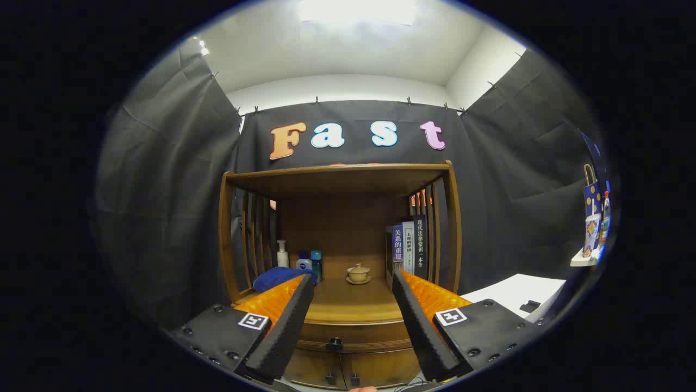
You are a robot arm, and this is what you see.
the blue cloth located at column 279, row 277 z-depth (cm) = 50.3
measured depth of the point at column 482, row 221 (cm) = 109.2
which farther the pump bottle located at column 282, row 253 or the point at column 293, row 135 = point at column 293, row 135
3D dist the pump bottle located at column 282, row 253 to the blue cloth located at column 279, row 277 (cm) = 16.8
measured depth of the saucer located at column 358, row 280 (cm) = 57.9
closest between the point at column 264, row 159 and the point at column 393, row 308 = point at column 393, row 308
Euclidean the point at column 327, row 327–the saucer located at column 358, row 280 (cm) = 27.6
front-most of the point at column 327, row 327, the point at column 444, row 94 = point at column 327, row 327
